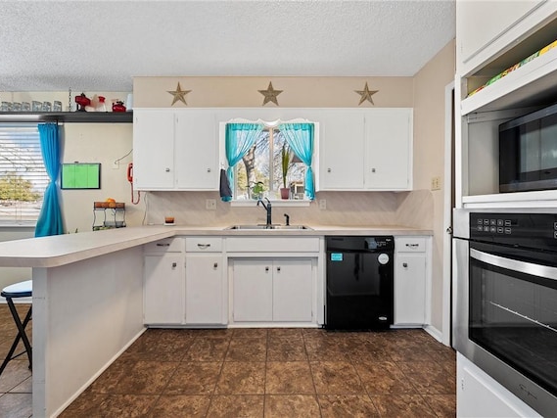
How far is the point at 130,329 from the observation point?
2.34 m

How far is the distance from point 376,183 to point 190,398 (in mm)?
2473

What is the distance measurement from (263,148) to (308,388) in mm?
2466

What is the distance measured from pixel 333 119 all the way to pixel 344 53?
0.62 m

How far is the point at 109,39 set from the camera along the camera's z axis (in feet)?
7.72

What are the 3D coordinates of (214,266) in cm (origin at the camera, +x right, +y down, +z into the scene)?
(-59, 53, 259)

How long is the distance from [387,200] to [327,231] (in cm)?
113

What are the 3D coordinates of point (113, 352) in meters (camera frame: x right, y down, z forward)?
(-1.23, 1.07, 2.07)

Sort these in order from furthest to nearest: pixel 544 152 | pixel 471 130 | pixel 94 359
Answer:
pixel 94 359, pixel 471 130, pixel 544 152

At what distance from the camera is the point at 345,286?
8.45 feet

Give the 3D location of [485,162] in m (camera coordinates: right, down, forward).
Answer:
(0.82, -0.18, 1.14)

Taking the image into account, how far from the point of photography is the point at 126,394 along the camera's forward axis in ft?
5.54

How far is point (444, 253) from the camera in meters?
2.43

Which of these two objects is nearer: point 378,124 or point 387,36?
point 387,36

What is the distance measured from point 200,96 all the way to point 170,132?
52 cm

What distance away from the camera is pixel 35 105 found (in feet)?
10.6

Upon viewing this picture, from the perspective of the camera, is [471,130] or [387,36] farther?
[387,36]

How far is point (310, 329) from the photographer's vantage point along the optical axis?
2611 millimetres

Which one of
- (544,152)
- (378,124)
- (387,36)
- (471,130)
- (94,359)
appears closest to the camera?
(544,152)

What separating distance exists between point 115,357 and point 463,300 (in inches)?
90.4

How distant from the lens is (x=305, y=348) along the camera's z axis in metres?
2.26

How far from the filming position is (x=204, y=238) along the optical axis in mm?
2594

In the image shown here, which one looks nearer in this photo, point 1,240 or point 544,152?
point 544,152
